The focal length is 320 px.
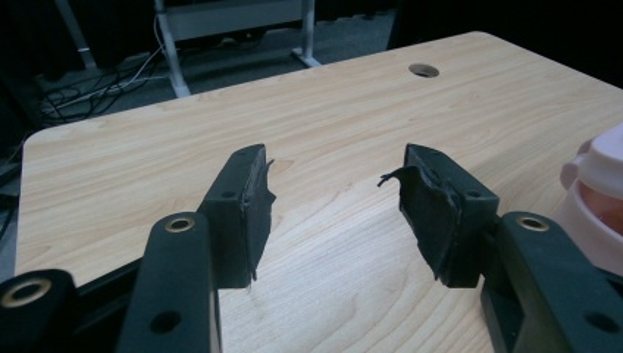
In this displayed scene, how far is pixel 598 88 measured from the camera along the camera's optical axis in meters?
0.506

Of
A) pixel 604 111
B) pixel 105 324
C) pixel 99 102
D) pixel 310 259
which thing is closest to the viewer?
pixel 105 324

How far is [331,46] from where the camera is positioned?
6.758 ft

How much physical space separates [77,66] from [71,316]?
7.031ft

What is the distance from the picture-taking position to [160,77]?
1.704 m

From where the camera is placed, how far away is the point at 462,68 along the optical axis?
53.5 centimetres

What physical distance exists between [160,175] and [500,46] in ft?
2.106

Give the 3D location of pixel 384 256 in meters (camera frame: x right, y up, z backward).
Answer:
(0.062, -0.068, -0.272)

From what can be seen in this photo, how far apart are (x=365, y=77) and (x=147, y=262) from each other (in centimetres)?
48.2

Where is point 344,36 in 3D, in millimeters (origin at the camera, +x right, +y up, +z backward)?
(227, 973, -2199)

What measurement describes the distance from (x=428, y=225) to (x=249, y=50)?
6.900ft

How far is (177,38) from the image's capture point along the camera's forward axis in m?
1.477

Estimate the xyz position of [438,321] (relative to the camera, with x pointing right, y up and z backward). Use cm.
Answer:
(9.4, -10.7, -23.5)

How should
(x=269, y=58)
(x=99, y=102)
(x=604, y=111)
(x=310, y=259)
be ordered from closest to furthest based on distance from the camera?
(x=310, y=259) < (x=604, y=111) < (x=99, y=102) < (x=269, y=58)

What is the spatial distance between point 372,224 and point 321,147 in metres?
0.116

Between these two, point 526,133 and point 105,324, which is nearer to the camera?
point 105,324

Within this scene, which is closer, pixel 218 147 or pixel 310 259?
pixel 310 259

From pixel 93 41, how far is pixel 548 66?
6.517 ft

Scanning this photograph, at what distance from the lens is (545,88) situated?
1.635 ft

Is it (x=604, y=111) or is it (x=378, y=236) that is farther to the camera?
(x=604, y=111)

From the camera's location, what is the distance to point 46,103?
149.8cm

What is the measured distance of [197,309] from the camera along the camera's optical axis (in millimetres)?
51

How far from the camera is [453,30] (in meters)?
1.378
